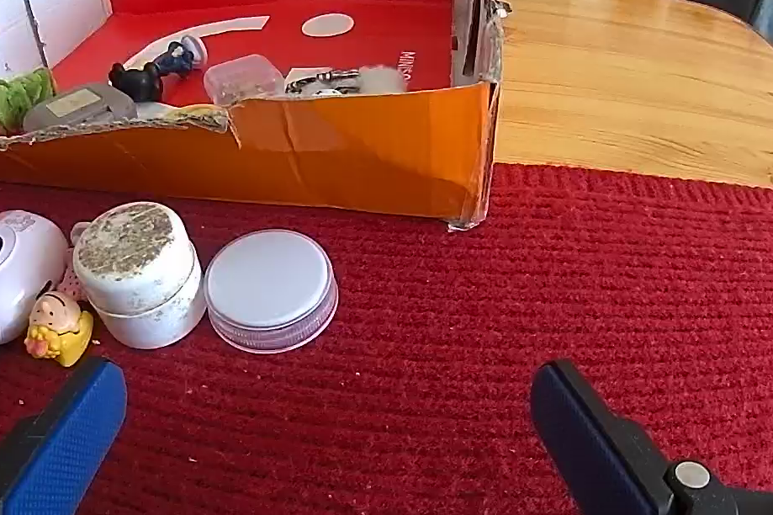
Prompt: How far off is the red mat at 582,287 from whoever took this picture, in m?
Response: 0.138 metres.

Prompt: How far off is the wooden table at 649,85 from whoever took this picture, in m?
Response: 0.233 metres.

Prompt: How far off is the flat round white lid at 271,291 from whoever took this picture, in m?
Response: 0.134 metres.

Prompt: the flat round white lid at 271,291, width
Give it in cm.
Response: 3.5 centimetres.

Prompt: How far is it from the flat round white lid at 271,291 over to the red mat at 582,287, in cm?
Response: 8.9 centimetres.

